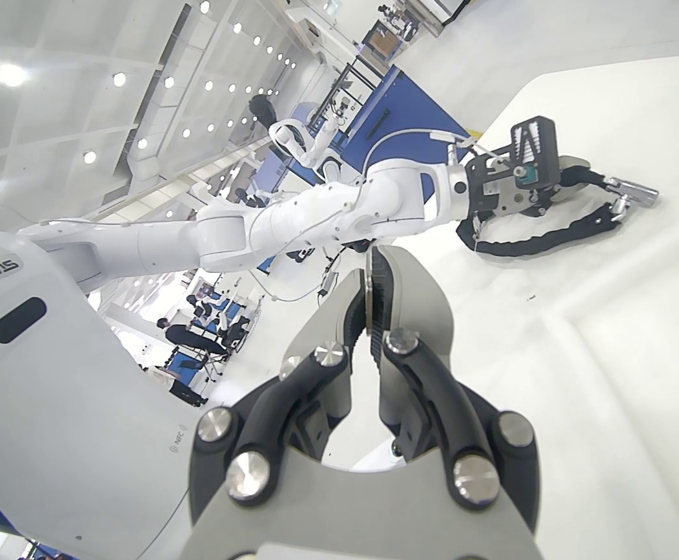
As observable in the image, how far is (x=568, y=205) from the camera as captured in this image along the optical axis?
393 millimetres

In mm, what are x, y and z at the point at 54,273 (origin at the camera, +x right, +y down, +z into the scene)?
(-372, -9, 401)

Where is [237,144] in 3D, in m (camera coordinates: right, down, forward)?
(-1.933, -2.637, 5.904)

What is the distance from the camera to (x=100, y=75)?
350.2 centimetres

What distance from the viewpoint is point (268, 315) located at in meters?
3.274

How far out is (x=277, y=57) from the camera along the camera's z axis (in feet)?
18.689

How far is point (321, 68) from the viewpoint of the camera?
5598 millimetres

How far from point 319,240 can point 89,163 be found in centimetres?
527.5

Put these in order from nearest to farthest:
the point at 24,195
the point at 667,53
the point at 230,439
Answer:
the point at 230,439, the point at 667,53, the point at 24,195

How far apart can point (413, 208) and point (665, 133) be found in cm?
31.3

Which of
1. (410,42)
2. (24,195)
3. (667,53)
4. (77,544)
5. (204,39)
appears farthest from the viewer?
(410,42)

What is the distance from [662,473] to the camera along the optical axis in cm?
20.0

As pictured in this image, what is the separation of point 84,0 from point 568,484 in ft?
15.723

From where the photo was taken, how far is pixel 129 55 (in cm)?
369.5

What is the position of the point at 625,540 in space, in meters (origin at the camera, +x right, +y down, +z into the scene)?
(0.204, 0.188, 0.197)

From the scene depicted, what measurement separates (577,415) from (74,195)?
5716 millimetres

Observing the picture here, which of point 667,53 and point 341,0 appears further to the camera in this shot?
point 341,0

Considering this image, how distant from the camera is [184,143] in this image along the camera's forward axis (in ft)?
18.531

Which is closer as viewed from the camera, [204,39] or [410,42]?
[204,39]

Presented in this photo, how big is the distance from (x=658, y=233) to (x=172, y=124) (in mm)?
6246

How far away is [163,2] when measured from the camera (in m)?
3.624

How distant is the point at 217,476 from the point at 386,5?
7.053 metres

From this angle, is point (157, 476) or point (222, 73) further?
point (222, 73)
